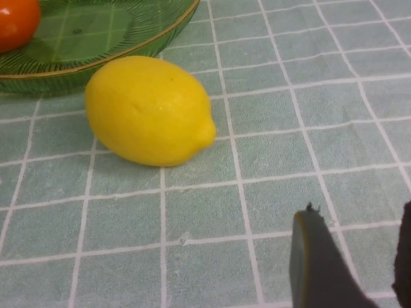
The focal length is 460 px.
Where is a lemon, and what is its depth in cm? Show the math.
Location: (148, 109)
Edges: (89, 124), (209, 99)
Apparent size = sqrt((209 - 89)**2 + (124 - 99)**2) = 123 px
True size ~ 7.7 cm
Distance from the camera = focal length * true size / apparent size = 460 * 7.7 / 123 = 28.8 cm
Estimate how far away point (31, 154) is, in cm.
33.0
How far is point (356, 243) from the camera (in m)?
0.246
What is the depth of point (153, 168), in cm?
30.4
